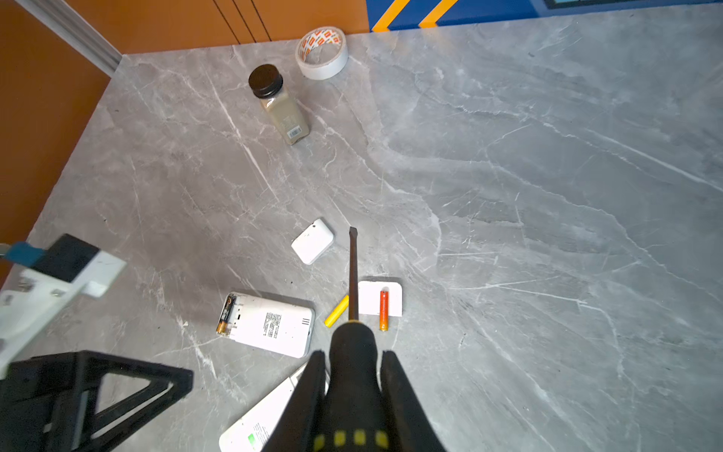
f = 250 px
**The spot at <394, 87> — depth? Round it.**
16 inches.

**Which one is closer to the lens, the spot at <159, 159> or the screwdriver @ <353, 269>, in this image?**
The screwdriver @ <353, 269>.

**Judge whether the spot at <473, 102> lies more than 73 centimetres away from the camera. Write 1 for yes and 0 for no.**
0

